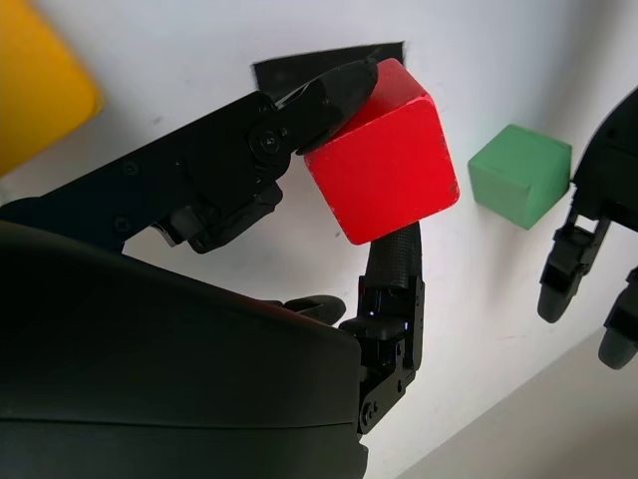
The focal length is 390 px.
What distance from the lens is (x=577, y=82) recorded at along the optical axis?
29.7cm

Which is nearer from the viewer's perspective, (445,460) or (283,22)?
(283,22)

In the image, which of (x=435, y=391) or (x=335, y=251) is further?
(x=435, y=391)

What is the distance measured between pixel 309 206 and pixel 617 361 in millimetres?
239

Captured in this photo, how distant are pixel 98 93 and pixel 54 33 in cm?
2.2

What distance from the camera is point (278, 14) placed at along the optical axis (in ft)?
0.540

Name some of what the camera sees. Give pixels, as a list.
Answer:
- block [384, 156]

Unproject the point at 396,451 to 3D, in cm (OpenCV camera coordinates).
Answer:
(9.6, 29.5, 54.5)

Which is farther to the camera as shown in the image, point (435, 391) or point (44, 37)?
point (435, 391)

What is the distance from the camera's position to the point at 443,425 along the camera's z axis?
0.590 metres

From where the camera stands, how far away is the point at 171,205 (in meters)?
0.078

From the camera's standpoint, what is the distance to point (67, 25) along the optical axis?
13.1cm

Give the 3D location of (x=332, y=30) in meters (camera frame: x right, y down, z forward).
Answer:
(0.002, -0.097, 0.180)

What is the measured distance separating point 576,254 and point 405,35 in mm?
197

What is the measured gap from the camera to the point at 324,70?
0.188 metres

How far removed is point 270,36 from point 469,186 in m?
0.190

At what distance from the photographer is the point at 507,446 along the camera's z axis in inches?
27.17

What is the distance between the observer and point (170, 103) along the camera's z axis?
16.1 centimetres
